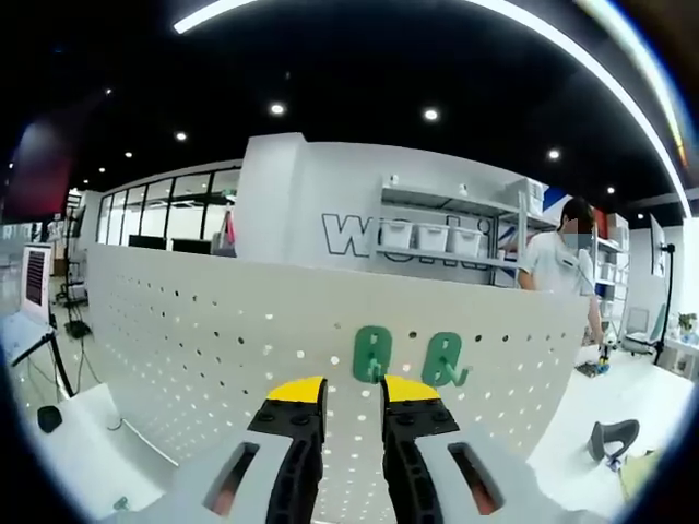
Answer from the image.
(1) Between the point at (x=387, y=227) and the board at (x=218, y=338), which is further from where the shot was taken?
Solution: the point at (x=387, y=227)
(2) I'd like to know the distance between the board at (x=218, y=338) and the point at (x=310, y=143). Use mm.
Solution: 3001 millimetres
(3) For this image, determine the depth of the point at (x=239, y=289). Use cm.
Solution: 16.2 centimetres
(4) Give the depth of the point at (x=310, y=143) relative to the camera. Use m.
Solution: 2.615 metres
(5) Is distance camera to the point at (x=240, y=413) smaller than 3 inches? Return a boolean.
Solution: false
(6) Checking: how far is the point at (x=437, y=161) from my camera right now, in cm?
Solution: 253.4 centimetres
